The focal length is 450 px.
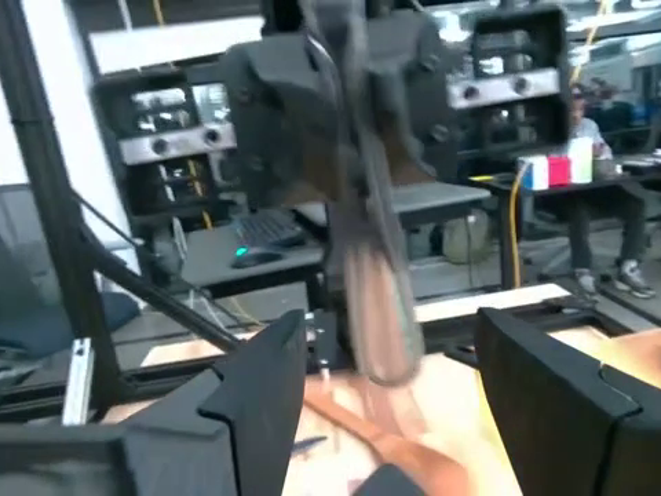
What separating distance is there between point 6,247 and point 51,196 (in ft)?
7.38

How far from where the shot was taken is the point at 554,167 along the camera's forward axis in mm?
2333

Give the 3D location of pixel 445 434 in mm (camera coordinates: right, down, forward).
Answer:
(130, 210, 494)

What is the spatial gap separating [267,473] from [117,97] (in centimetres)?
15.2

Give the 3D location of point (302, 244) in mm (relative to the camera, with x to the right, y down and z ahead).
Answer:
(-71, -9, 1182)

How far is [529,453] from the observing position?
7.8 cm

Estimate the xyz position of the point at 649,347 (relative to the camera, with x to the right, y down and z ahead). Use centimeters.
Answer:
(38.7, 12.1, 51.4)

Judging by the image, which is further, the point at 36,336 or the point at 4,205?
the point at 4,205

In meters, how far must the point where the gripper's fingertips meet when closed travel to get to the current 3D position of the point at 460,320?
0.67

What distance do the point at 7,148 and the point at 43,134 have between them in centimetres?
333.3

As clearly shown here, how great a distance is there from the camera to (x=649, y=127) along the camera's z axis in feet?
11.23

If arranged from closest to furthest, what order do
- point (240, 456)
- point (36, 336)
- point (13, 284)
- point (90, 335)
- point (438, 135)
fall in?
point (240, 456) → point (438, 135) → point (90, 335) → point (36, 336) → point (13, 284)

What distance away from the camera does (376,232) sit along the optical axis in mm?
126

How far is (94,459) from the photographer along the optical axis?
3.6 centimetres

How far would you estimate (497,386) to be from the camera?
90 millimetres

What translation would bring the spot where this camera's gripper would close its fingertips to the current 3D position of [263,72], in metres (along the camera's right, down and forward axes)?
(-0.039, -0.074, 0.035)

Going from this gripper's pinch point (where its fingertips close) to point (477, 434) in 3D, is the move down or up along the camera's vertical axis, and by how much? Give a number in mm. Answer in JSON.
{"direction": "down", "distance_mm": 189}

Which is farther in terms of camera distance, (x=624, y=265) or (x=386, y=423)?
(x=624, y=265)

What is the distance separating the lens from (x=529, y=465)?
3.08 inches

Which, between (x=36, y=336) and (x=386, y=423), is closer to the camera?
(x=386, y=423)

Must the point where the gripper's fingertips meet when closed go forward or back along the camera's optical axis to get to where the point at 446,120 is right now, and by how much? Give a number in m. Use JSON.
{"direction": "forward", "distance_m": 0.042}

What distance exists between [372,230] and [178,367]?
67.5 centimetres

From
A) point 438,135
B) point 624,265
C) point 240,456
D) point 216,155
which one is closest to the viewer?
point 240,456

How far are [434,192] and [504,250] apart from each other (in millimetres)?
1354

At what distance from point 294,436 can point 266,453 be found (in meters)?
0.02

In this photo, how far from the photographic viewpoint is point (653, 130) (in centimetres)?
333.6

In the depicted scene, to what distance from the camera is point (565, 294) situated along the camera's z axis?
2.590ft
